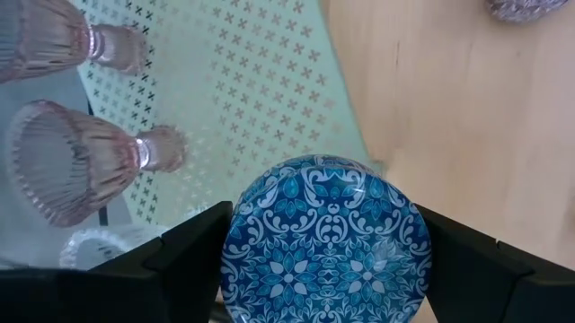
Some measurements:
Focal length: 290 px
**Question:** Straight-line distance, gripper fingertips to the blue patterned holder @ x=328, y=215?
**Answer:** around 0.027 m

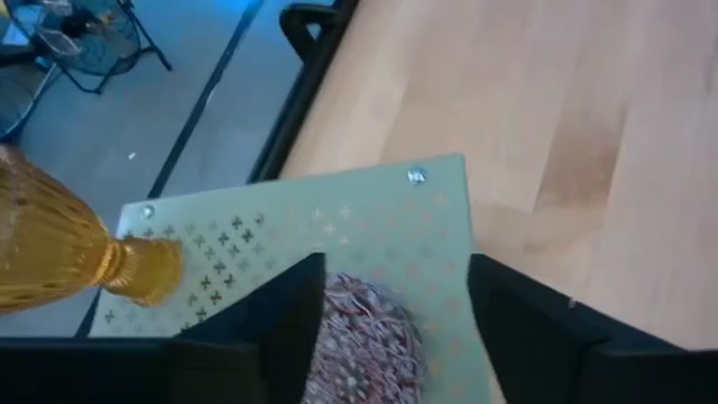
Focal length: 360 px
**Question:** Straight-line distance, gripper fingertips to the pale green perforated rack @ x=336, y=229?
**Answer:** around 0.073 m

